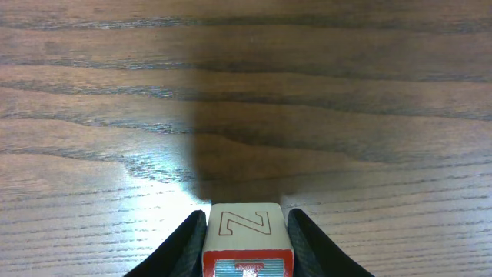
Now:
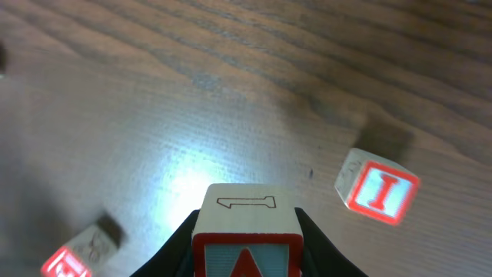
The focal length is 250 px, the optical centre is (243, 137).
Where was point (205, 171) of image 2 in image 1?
out of view
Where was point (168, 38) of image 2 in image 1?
out of view
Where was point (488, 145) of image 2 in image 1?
[387, 137]
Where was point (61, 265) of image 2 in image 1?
out of view
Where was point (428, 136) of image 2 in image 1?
[307, 152]
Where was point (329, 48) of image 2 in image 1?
[112, 79]
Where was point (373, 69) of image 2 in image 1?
[189, 88]
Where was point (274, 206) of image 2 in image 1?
moved
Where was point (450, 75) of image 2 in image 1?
[298, 59]
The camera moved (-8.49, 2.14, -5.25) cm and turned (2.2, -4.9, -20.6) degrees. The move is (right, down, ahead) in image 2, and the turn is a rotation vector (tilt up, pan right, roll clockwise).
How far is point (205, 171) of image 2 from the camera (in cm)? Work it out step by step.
Same point in image 1: out of view, so can't triangulate
Depth ≈ 17.9 cm
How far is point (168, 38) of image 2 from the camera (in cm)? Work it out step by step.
Same point in image 1: out of view, so can't triangulate
Depth ≈ 16.6 cm
